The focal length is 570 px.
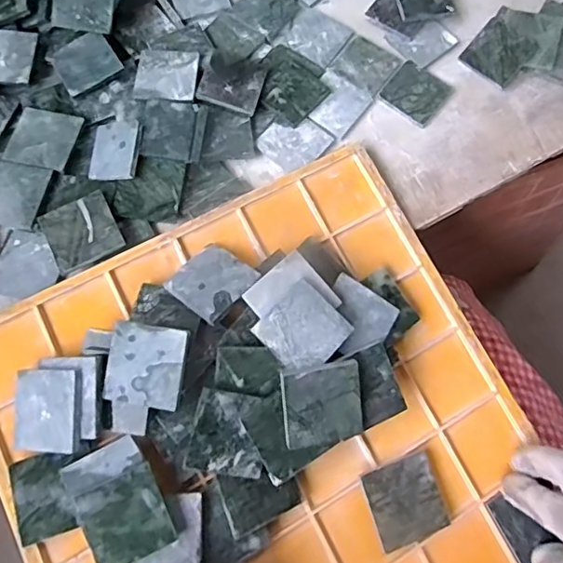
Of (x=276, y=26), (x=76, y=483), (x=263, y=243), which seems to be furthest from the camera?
(x=276, y=26)

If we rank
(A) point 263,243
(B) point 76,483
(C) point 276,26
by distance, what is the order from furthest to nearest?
(C) point 276,26
(A) point 263,243
(B) point 76,483

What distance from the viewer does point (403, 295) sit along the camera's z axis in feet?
1.361

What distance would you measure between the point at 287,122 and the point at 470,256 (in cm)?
39.8

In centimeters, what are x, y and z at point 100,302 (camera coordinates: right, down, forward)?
(-12.6, 1.2, 40.6)

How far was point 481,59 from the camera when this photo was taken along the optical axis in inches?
17.96

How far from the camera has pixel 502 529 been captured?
1.305 ft

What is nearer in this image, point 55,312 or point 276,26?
point 55,312

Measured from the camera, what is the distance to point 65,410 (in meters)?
0.372

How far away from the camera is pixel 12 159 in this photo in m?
0.425

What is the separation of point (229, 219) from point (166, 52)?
155mm

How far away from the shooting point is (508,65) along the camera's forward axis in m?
0.450

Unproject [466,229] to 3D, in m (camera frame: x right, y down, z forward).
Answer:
(0.224, -0.066, 0.677)

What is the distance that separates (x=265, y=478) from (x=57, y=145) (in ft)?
0.928

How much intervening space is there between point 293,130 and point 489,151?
16.1cm

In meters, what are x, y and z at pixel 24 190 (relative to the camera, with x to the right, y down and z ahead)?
(-0.189, -0.069, 0.418)

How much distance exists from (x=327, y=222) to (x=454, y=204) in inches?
4.08

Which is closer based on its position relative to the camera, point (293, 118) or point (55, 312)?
point (55, 312)

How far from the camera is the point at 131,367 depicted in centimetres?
36.9

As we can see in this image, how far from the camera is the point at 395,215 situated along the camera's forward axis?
0.427 metres

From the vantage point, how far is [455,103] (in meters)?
0.458

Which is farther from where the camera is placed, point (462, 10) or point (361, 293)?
point (462, 10)

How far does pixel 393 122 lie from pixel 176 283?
22.0 centimetres
